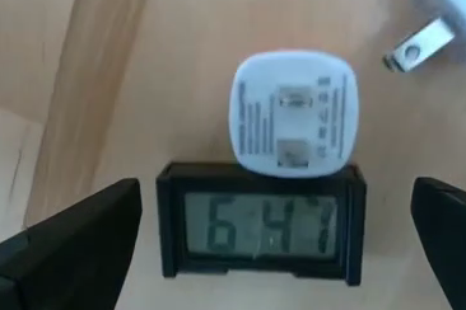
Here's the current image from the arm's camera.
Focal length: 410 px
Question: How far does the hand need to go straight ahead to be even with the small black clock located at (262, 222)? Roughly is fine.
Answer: 1 cm

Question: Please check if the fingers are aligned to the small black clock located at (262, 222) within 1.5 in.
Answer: yep

